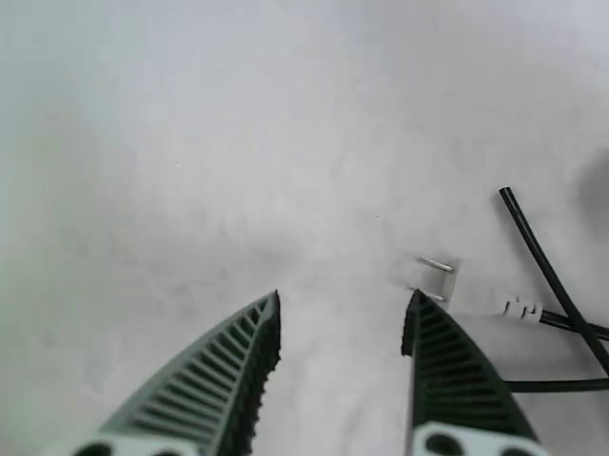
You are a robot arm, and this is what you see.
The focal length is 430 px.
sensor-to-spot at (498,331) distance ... 0.182 m
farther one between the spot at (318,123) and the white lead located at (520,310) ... The spot at (318,123)
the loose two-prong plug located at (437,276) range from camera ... 0.187 m
